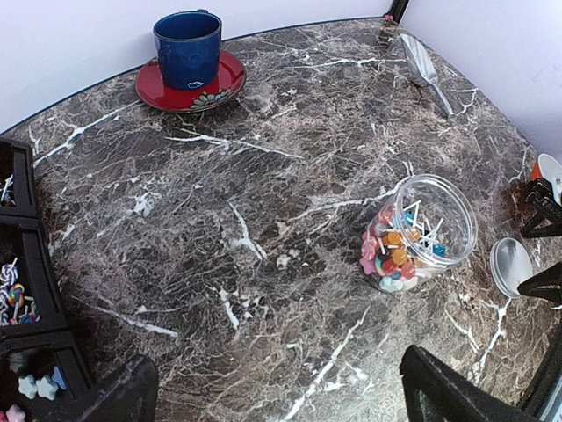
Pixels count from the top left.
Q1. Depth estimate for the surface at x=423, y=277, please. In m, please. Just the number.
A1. 0.258

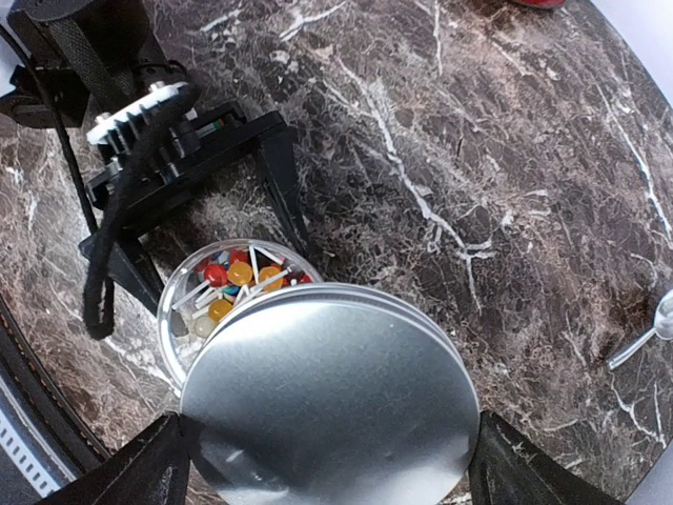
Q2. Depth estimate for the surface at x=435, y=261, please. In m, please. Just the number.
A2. 0.258

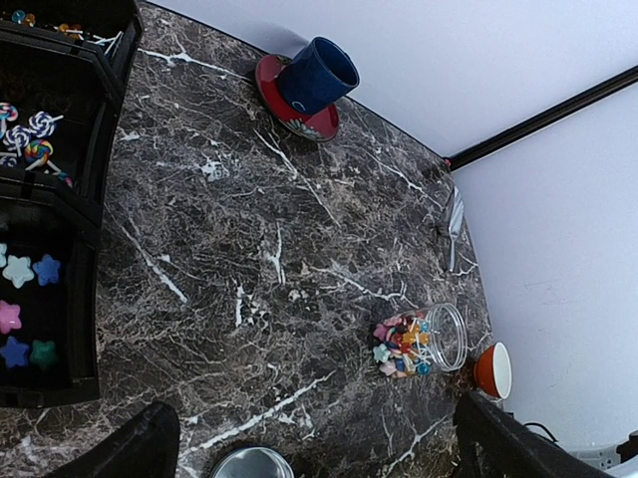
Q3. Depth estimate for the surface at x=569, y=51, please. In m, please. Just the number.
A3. 0.513

